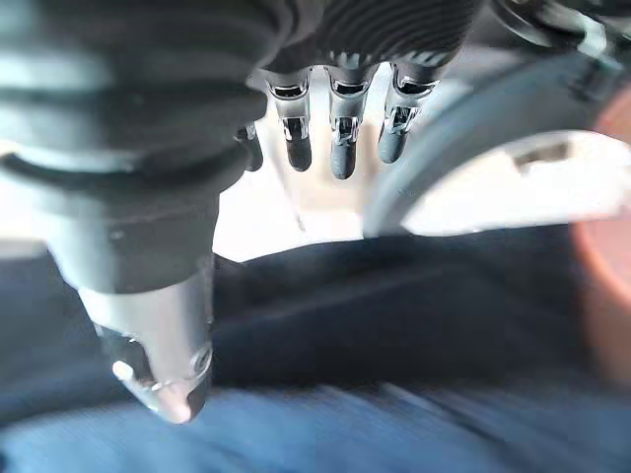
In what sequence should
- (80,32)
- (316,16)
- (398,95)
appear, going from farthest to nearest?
1. (398,95)
2. (316,16)
3. (80,32)

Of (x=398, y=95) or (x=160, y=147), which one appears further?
(x=398, y=95)

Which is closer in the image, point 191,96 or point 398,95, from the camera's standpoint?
point 191,96

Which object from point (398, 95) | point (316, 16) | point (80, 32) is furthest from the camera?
point (398, 95)

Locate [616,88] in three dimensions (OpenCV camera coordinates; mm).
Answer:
(250, -129, 240)

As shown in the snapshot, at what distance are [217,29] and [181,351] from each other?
6.4cm

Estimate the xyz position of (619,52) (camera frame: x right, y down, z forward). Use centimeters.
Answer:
(22.7, -14.1, 21.4)

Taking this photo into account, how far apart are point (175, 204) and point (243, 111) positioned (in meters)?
0.02

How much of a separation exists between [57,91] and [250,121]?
3.0cm

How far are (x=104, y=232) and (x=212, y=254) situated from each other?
0.070 ft

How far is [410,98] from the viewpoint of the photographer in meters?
0.14

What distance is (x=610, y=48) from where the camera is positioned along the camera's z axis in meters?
0.21

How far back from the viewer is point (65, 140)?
1.60 inches

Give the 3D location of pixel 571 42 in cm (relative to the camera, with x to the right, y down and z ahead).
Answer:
(19.9, -15.4, 22.6)

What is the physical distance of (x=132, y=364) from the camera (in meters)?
0.07

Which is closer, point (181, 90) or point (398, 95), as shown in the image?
point (181, 90)

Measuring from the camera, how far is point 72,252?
0.172ft

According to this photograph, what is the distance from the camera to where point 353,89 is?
0.15 meters

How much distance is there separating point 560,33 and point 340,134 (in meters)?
0.19

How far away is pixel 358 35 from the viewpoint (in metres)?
0.07

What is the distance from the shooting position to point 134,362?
0.07 m

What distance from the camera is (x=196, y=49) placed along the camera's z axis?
0.141 feet
